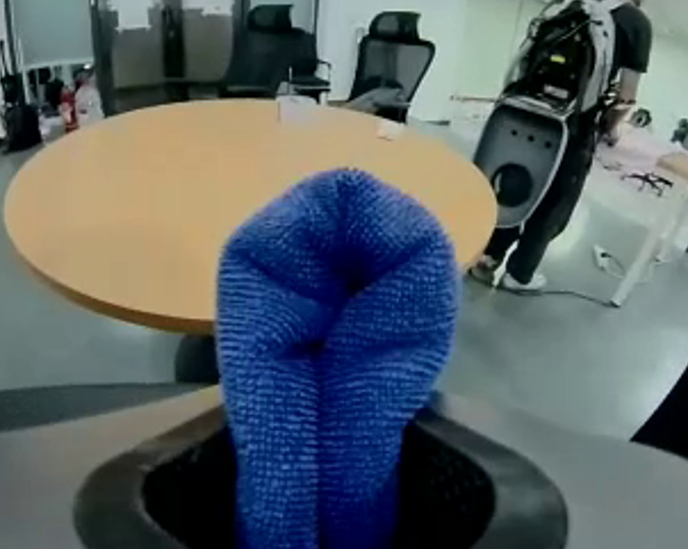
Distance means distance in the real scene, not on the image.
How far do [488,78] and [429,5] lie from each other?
1.668 meters

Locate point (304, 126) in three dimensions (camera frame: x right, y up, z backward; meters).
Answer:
(-0.106, 0.395, -0.856)

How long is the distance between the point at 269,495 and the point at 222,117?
3.192 feet

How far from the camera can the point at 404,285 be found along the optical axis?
83 millimetres

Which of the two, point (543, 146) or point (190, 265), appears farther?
point (543, 146)

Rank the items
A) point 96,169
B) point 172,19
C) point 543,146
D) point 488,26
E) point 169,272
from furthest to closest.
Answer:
point 488,26 > point 172,19 > point 543,146 > point 96,169 > point 169,272

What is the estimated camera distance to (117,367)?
3.494 feet

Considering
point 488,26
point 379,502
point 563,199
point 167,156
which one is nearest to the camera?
point 379,502

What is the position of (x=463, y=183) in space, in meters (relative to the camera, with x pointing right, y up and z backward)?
(0.247, 0.181, -0.666)

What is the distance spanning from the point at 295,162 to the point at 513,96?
34.94 inches

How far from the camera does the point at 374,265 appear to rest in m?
0.084

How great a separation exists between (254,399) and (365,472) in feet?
0.101

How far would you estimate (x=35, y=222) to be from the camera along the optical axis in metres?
0.384

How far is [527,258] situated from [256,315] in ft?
5.207

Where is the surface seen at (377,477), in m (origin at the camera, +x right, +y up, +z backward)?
(0.008, -0.048, -0.078)

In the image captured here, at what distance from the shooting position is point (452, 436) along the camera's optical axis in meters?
0.076

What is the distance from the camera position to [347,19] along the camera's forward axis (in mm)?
3354

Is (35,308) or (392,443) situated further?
(35,308)

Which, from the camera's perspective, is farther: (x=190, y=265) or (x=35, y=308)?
(x=35, y=308)

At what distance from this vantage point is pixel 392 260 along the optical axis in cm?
8.4

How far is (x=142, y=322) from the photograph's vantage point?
1.046 ft

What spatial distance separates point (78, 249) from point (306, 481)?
43.5 cm

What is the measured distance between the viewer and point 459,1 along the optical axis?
12.146ft
